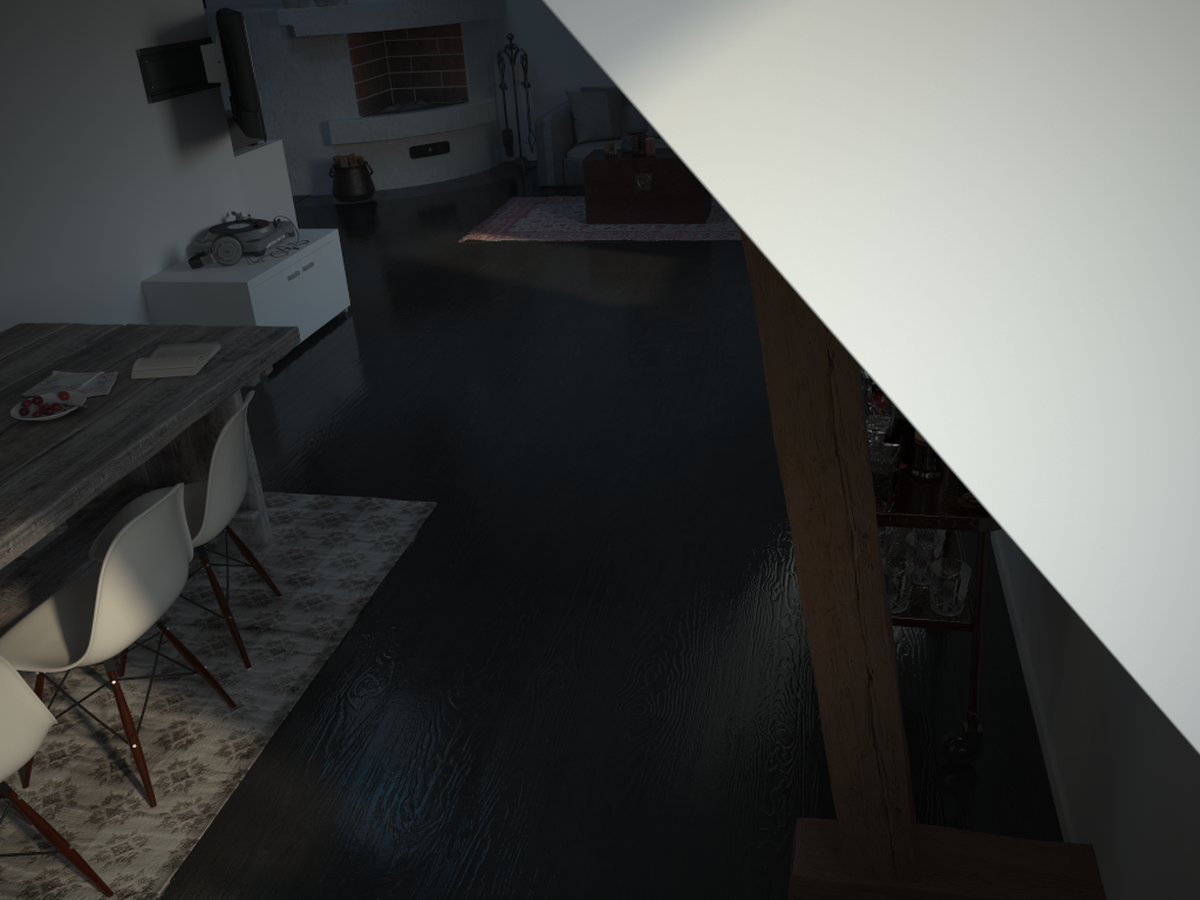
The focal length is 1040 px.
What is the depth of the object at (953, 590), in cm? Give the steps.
Opposite edges: (950, 558), (950, 617)
Actual size ≈ 14.5 cm
Size in the image = 617 - 558 = 59 px
Distance = focal length × actual size / size in the image = 1040 × 14.5 / 59 = 255.6 cm
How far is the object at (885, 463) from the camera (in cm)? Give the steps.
Opposite edges: (878, 415), (888, 510)
Actual size ≈ 22.1 cm
Size in the image = √((888 - 878)² + (510 - 415)²) = 96 px
Distance = focal length × actual size / size in the image = 1040 × 22.1 / 96 = 239.4 cm
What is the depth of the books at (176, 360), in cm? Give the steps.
Opposite edges: (131, 377), (221, 346)
Actual size ≈ 30.7 cm
Size in the image = √((221 - 131)² + (377 - 346)²) = 95 px
Distance = focal length × actual size / size in the image = 1040 × 30.7 / 95 = 336.1 cm
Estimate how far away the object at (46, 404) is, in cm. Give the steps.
Opposite edges: (18, 415), (75, 405)
Actual size ≈ 16.8 cm
Size in the image = √((75 - 18)² + (415 - 405)²) = 58 px
Distance = focal length × actual size / size in the image = 1040 × 16.8 / 58 = 301.2 cm
